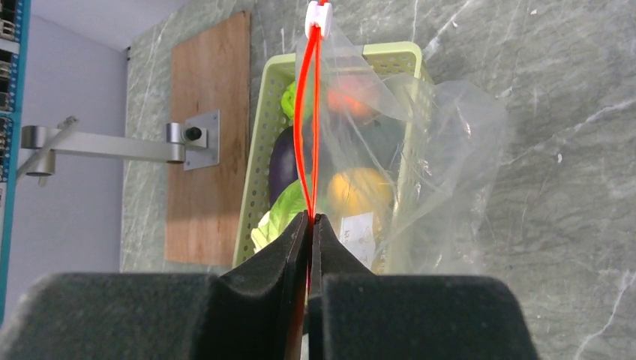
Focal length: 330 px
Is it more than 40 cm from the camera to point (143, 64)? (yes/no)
yes
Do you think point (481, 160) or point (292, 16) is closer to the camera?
point (481, 160)
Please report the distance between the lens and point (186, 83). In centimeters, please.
64.4 cm
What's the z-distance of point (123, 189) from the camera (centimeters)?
78.6 cm
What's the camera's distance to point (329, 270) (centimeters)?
8.2 cm
